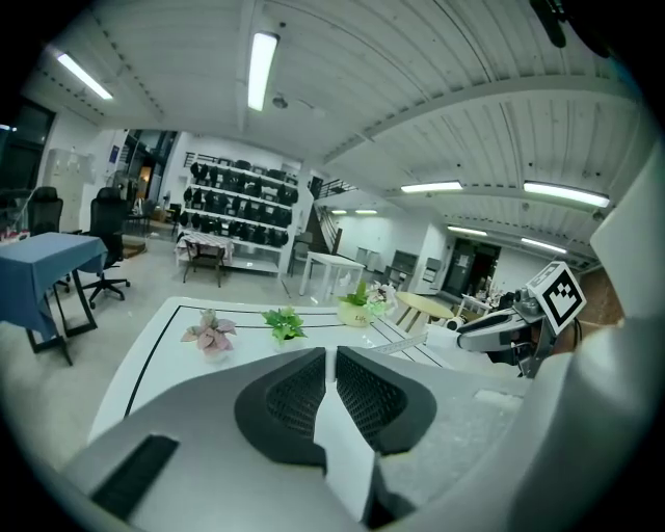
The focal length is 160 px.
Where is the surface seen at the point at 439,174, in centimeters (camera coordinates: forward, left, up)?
(243.7, -211.6, 184.5)

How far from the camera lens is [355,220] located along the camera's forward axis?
19.518 feet

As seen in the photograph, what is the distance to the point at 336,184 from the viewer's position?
5754 mm

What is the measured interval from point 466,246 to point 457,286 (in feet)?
4.948

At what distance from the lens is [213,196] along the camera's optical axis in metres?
2.162

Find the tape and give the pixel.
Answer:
(397, 344)

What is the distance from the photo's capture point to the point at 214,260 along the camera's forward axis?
2.184m

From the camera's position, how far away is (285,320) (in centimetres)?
32.7

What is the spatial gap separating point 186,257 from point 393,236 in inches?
218.08

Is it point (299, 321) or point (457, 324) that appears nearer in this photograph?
point (299, 321)

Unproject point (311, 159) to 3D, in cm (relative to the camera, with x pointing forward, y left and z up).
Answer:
(311.6, 43.9, 246.1)

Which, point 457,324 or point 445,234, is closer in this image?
point 457,324

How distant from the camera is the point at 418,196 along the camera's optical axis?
3479 millimetres

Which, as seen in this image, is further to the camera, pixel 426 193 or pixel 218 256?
pixel 426 193

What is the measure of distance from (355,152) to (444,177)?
6.027 ft

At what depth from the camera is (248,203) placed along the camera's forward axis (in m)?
2.456

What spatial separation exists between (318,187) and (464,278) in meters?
6.934

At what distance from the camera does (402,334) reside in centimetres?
55.0
